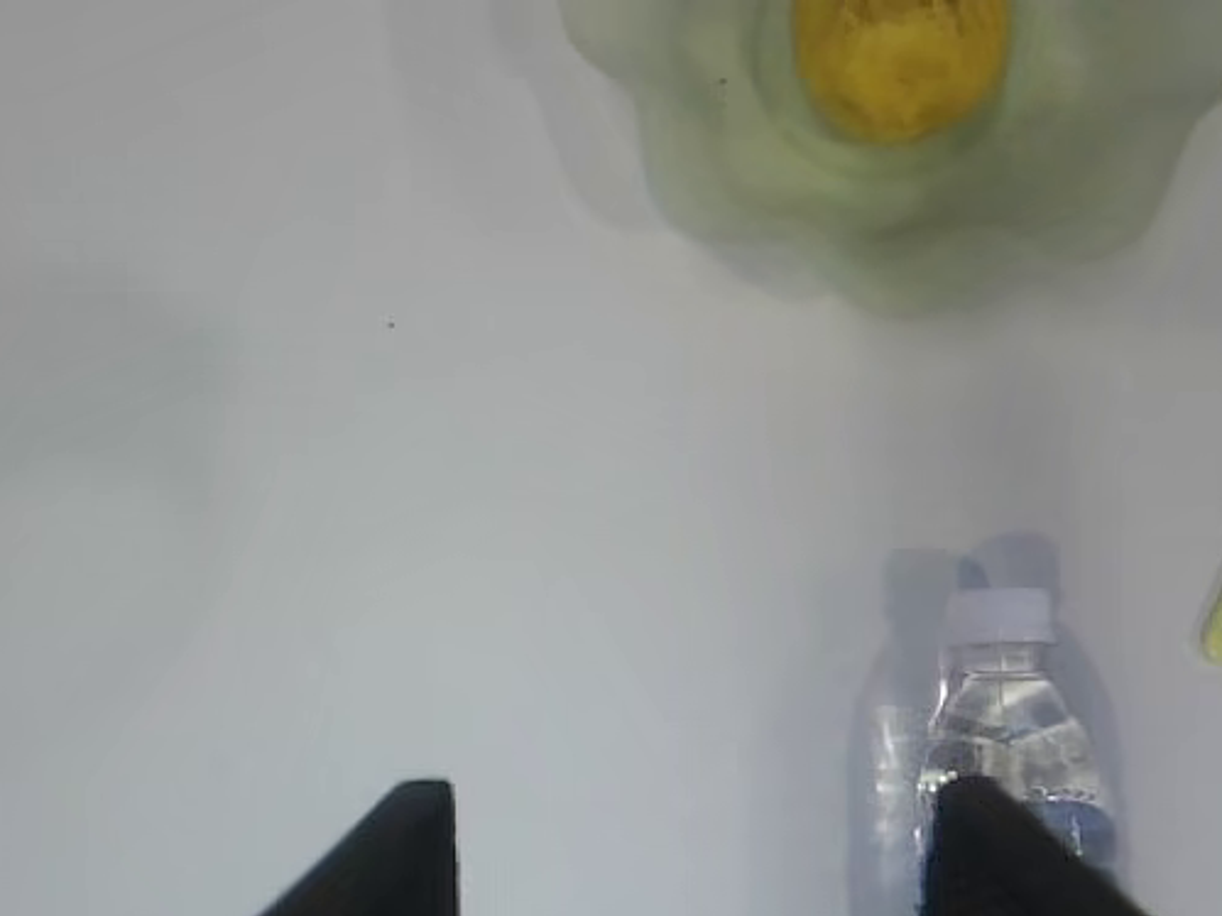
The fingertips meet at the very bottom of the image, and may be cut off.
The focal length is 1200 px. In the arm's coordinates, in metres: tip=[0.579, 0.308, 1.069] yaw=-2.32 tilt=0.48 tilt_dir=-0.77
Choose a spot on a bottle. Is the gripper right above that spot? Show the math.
Bottle: at (1002, 723)
Where the gripper would land: (667, 750)
Error right in the picture ≈ 0.103 m
Error up in the picture ≈ 0.011 m
Picture right, in the arm's axes = (cos(yaw), sin(yaw)) = (cos(-2.32), sin(-2.32)) = (-0.681, -0.732)
Picture up, in the arm's axes = (-sin(yaw), cos(yaw)) = (0.732, -0.681)
Move = error right × picture right + error up × picture up = 0.103 × (-0.681, -0.732) + 0.011 × (0.732, -0.681) = (-0.062, -0.083) m
New position = tip + move = (0.579, 0.308) + (-0.062, -0.083) = (0.517, 0.225) m
Distance to move = √((-0.062)² + (-0.083)²) = 0.104 m
Lined up (within 0.02 m)? 0.104 ≥ 0.02, so no
